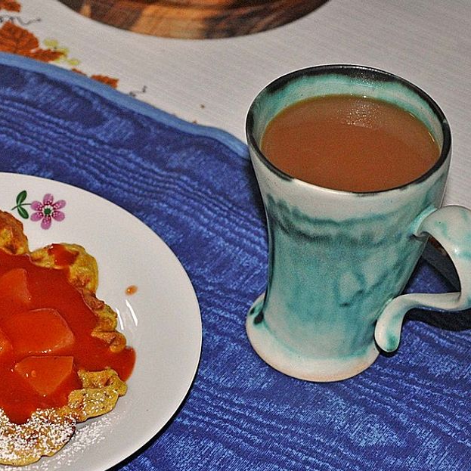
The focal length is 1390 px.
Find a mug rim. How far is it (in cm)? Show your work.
Position in the image: (348, 73)
Endpoints: (249, 106), (449, 129)
Size in pixels = sqrt((449 - 249)^2 + (129 - 106)^2) = 201 px
Real size ≈ 8.5 cm
Depth = focal length * real size / size in pixels = 1390 * 8.5 / 201 = 58.8 cm
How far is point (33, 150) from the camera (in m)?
0.724
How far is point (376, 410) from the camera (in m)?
0.607
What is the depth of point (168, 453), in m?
0.589
